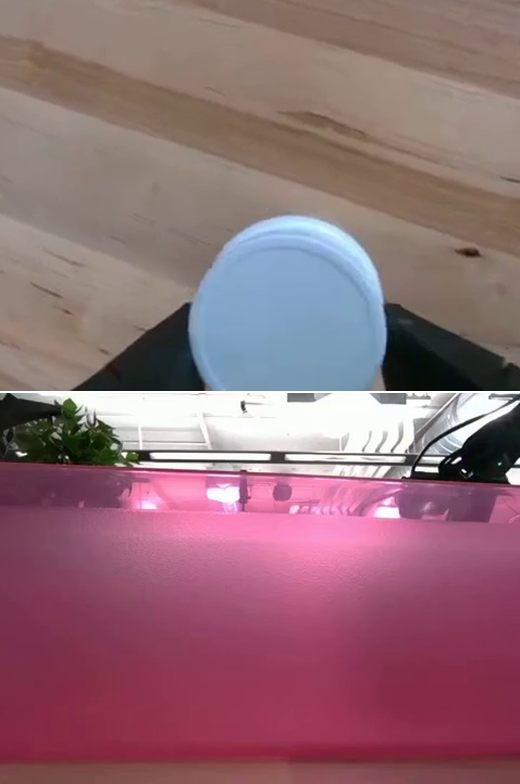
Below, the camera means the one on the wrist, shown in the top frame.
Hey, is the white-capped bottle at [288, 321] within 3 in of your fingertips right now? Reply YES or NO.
YES

